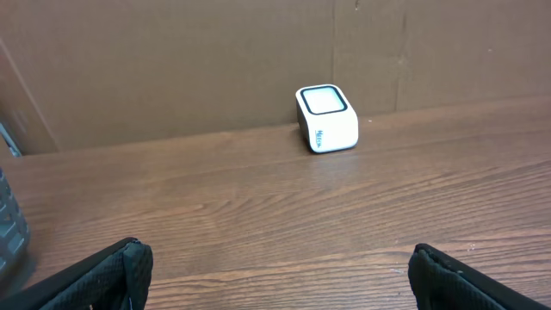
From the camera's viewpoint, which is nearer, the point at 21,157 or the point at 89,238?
the point at 89,238

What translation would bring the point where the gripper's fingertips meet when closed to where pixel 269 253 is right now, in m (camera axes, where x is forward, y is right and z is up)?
(0.220, -0.008, -0.077)

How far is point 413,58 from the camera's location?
1.925ft

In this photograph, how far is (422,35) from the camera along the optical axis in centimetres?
56.6

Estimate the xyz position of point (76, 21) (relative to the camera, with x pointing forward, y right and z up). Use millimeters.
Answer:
(528, -383, 258)

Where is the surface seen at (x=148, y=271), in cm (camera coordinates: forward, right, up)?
(10.1, -4.7, -4.2)

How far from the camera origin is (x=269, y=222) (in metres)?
0.359

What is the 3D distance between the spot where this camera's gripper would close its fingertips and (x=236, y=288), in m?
0.214

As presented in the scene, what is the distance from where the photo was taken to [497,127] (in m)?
0.527

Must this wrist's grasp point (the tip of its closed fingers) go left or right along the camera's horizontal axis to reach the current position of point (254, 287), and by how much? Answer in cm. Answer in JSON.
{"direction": "left", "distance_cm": 2.1}

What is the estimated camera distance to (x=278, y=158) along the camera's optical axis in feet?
1.640

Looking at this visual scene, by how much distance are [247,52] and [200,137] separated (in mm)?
206

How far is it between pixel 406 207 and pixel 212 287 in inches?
9.99

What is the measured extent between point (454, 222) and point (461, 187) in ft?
0.262

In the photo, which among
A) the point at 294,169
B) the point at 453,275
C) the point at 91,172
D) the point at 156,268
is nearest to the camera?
the point at 453,275

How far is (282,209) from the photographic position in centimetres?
37.9

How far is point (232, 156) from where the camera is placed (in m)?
0.522

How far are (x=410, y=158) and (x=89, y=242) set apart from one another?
1.590 feet

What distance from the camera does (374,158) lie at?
18.51 inches

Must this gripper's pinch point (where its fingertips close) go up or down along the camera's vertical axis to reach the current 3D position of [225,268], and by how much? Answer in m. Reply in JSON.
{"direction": "down", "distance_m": 0.088}

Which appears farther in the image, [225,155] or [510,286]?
[225,155]

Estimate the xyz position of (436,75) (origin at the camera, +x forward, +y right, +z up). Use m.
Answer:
(0.607, 0.351, 0.176)

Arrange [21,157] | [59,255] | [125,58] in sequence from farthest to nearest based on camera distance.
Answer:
[21,157] → [125,58] → [59,255]

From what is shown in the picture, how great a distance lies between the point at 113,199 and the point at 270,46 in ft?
1.306

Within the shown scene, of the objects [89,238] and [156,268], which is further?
[89,238]

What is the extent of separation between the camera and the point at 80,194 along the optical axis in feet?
1.502

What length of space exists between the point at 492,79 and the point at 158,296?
761 mm
